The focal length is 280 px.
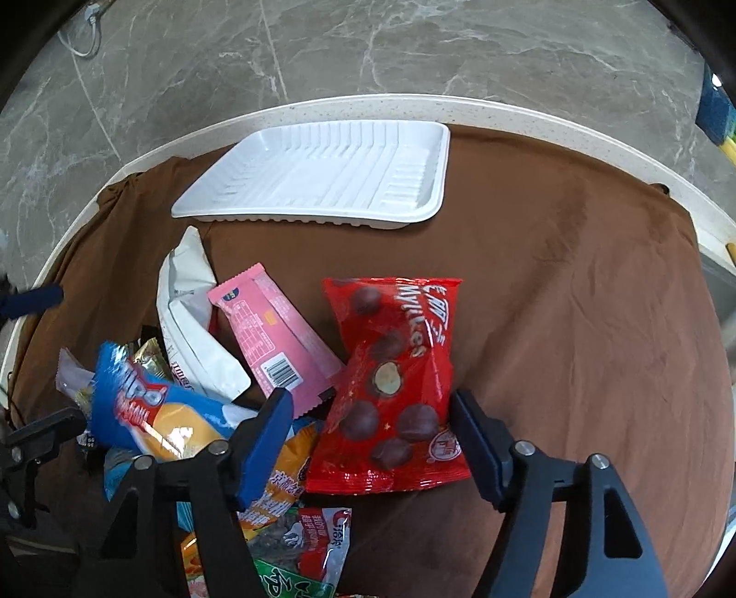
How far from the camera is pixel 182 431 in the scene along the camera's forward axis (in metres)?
0.10

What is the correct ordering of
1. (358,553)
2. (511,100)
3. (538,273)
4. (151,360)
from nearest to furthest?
(358,553) < (151,360) < (538,273) < (511,100)

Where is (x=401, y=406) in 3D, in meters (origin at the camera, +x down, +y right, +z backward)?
(0.035, 0.013, -0.108)

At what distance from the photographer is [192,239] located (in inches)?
8.04

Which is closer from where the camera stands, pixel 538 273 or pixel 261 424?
pixel 261 424

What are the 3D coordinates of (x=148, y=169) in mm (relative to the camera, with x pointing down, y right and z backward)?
(-299, -446, -384)

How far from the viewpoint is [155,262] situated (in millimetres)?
238

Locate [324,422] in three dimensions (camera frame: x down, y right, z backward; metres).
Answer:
(0.049, -0.021, -0.124)

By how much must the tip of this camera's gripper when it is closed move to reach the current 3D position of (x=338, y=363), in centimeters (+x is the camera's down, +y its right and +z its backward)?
(-1.0, -1.8, -2.9)

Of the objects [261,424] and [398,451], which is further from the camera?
[398,451]

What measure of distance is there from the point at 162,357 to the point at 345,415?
0.12 meters

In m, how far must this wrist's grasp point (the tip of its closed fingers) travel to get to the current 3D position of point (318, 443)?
0.03

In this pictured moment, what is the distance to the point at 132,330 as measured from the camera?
194mm

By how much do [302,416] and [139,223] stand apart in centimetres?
37.9

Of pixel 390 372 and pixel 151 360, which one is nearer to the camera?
pixel 390 372

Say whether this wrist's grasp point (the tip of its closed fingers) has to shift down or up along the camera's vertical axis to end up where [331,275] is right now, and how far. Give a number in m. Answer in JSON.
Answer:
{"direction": "up", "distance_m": 0.065}

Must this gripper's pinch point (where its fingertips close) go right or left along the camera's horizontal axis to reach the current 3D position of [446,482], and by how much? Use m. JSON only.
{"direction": "right", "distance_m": 0.034}

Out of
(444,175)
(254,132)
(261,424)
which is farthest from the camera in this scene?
(254,132)

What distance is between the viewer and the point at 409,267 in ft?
0.62

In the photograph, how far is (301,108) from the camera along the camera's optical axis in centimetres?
28.7

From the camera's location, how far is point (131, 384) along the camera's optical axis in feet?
0.33

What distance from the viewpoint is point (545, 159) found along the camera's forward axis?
24.4 cm

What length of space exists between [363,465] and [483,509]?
68mm

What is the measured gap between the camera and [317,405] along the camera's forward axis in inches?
5.65

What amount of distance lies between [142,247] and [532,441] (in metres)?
0.42

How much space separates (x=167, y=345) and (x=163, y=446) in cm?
7.1

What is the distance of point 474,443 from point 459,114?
33.4 centimetres
